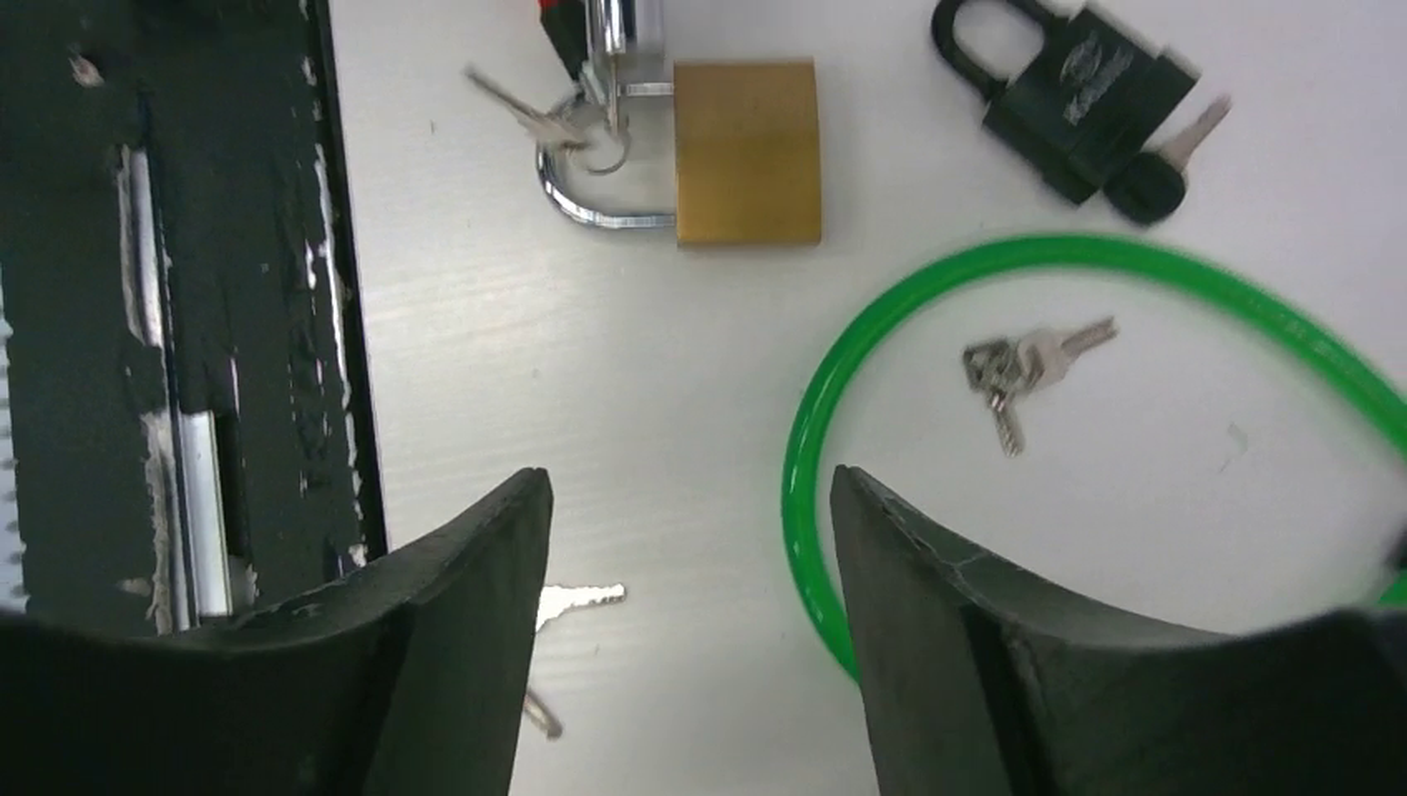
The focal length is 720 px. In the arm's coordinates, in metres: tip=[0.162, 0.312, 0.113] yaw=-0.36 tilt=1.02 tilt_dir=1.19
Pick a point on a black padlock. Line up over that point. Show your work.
Black padlock: at (1077, 111)
Going straight down, the gripper lands at: (685, 486)
Error right in the picture ≈ 0.132 m
Error up in the picture ≈ 0.126 m
Picture right, in the arm's axes = (cos(yaw), sin(yaw)) = (cos(-0.36), sin(-0.36)) = (0.936, -0.352)
Picture up, in the arm's axes = (-sin(yaw), cos(yaw)) = (0.352, 0.936)
Move = error right × picture right + error up × picture up = 0.132 × (0.936, -0.352) + 0.126 × (0.352, 0.936) = (0.168, 0.071) m
New position = tip + move = (0.162, 0.312) + (0.168, 0.071) = (0.330, 0.383) m
Length of the move = √(0.168² + 0.071²) = 0.182 m
Already lined up (within 0.02 m)? 0.182 ≥ 0.02, so no
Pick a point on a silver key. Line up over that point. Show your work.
Silver key: at (550, 128)
Going straight down, the gripper lands at: (685, 486)
Error right in the picture ≈ -0.050 m
Error up in the picture ≈ 0.130 m
Picture right, in the arm's axes = (cos(yaw), sin(yaw)) = (cos(-0.36), sin(-0.36)) = (0.936, -0.352)
Picture up, in the arm's axes = (-sin(yaw), cos(yaw)) = (0.352, 0.936)
Move = error right × picture right + error up × picture up = -0.050 × (0.936, -0.352) + 0.130 × (0.352, 0.936) = (-0.001, 0.139) m
New position = tip + move = (0.162, 0.312) + (-0.001, 0.139) = (0.161, 0.451) m
Length of the move = √((-0.001)² + 0.139²) = 0.139 m
Already lined up (within 0.02 m)? 0.139 ≥ 0.02, so no
